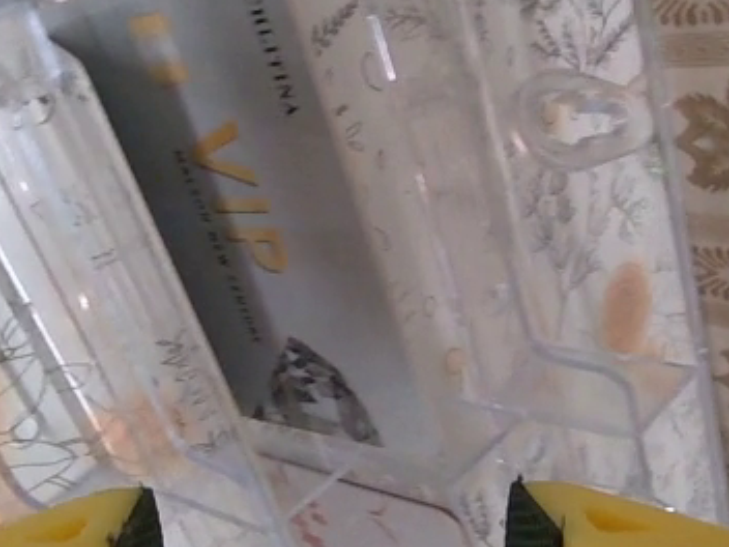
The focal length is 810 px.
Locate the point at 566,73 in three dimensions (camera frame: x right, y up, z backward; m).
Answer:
(0.069, 0.069, -0.277)

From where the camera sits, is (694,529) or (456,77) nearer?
(694,529)

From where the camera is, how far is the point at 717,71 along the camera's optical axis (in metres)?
0.331

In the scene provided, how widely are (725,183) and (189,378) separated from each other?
0.270m

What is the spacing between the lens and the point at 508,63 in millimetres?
255

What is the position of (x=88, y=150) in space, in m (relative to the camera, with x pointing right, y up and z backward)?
(-0.058, 0.026, -0.164)

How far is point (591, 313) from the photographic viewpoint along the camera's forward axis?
0.311 m

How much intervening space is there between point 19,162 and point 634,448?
0.282 metres

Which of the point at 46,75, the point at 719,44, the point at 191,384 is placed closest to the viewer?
the point at 46,75

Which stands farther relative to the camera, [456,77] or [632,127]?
[632,127]

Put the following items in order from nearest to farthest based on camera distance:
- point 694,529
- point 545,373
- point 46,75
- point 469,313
point 694,529 < point 46,75 < point 469,313 < point 545,373

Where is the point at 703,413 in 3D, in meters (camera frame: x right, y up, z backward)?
(0.161, -0.066, -0.397)

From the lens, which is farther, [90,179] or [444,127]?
[444,127]

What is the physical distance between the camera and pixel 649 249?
13.16 inches

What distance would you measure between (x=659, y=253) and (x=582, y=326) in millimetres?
59

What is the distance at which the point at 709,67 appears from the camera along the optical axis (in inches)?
13.05

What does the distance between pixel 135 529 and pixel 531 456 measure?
23.2 cm

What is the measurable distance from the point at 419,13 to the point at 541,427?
0.511ft

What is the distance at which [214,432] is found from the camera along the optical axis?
199 mm

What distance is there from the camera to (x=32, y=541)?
0.250 feet

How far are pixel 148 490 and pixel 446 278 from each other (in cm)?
16.9

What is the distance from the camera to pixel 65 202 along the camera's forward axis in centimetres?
16.3

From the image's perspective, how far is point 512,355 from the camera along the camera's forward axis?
27.9cm
